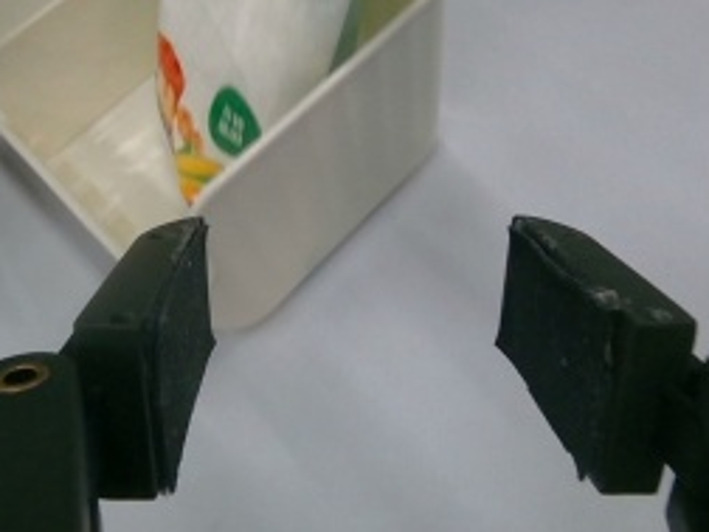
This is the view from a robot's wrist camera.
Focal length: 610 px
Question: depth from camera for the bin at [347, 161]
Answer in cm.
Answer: Approximately 20.5cm

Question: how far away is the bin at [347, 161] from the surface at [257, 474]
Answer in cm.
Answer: Approximately 11.2cm

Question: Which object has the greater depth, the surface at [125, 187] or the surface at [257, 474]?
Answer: The surface at [125, 187]

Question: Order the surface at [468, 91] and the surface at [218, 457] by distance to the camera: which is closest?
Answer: The surface at [218, 457]

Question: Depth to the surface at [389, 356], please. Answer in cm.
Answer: Approximately 22.5cm

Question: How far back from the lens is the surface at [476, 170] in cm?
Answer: Approximately 25.8cm

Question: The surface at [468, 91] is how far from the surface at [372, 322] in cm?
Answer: Approximately 12.0cm

